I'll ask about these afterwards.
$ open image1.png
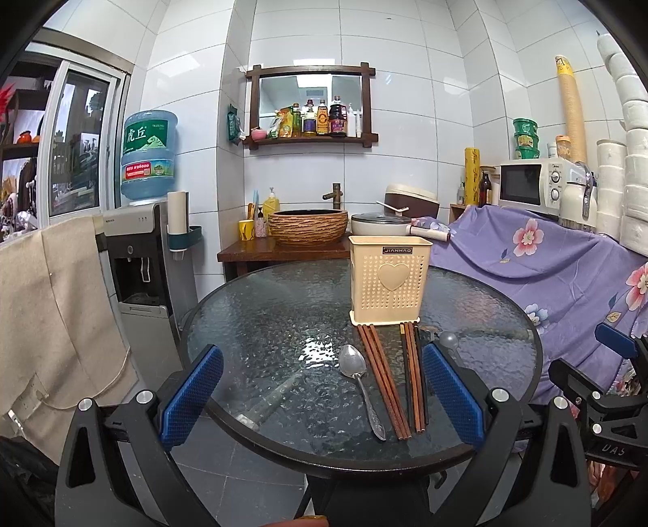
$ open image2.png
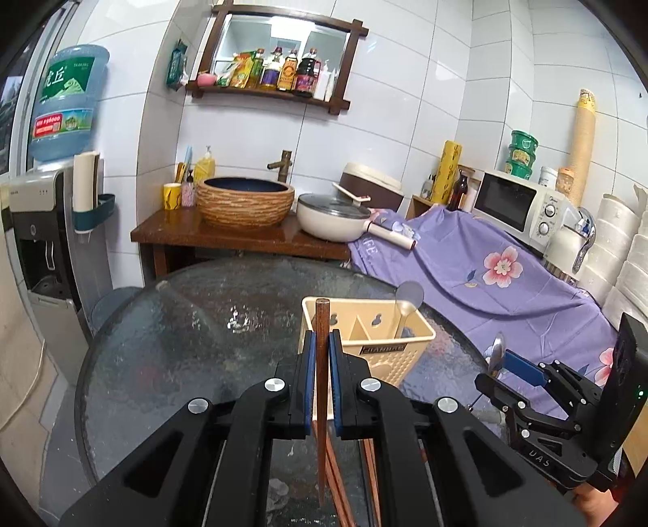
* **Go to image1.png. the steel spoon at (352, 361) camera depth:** 32.2 cm
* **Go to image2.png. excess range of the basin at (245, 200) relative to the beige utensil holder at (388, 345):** 50.3 cm
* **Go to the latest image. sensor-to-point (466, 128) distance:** 107.3 cm
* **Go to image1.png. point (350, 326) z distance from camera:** 44.9 cm
